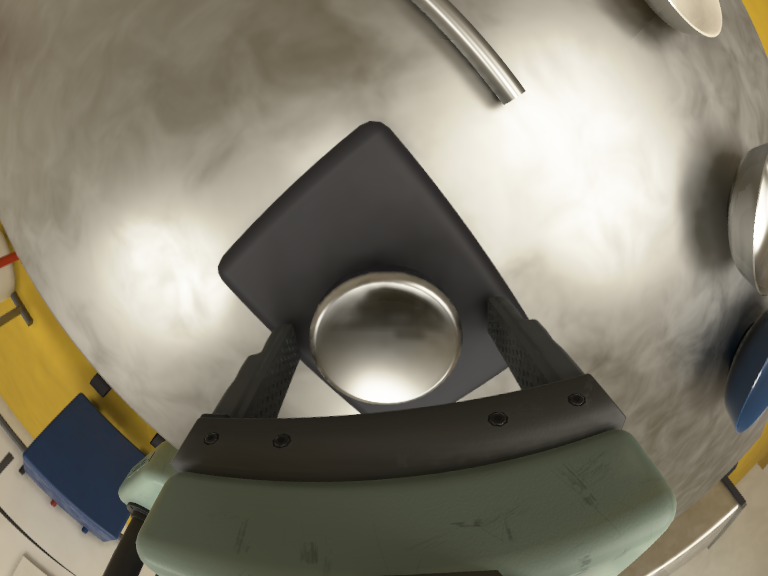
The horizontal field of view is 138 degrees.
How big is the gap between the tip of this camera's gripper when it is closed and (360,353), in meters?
0.034

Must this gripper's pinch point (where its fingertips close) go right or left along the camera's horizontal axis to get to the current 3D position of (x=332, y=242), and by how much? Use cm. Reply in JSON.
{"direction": "left", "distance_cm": 2.8}

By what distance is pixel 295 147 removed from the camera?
6.51 inches

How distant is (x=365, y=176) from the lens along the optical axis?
0.138 metres

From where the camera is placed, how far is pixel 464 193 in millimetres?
176

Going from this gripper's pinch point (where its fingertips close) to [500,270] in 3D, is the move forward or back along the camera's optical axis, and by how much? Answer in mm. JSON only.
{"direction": "forward", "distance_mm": 30}

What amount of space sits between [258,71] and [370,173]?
10.1 centimetres

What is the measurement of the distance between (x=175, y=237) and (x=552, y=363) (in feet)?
0.735

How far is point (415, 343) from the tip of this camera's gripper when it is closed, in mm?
34

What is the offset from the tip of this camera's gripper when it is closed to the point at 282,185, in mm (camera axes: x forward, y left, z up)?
(11, 63, 80)

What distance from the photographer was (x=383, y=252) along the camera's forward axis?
151mm

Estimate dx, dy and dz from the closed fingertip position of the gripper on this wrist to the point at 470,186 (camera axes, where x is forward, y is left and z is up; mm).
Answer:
(12, -46, 80)

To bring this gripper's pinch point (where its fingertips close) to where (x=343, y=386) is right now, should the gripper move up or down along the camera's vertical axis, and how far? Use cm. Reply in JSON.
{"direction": "down", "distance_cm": 2.3}

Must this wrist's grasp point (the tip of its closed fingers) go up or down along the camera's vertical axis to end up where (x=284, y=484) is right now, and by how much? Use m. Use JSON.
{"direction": "down", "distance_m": 0.020}

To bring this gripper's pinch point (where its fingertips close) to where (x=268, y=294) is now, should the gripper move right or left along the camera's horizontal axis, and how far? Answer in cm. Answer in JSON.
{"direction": "left", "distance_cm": 6.4}

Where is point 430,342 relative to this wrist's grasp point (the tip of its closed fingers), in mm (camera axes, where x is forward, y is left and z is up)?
(-33, -15, -2)

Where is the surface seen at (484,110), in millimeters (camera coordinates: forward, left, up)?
(158, -58, 102)

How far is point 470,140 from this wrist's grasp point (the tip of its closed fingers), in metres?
0.114

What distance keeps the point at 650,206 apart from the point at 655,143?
48mm

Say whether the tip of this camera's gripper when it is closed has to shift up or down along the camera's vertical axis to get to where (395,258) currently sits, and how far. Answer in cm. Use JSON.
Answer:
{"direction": "up", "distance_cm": 3.5}
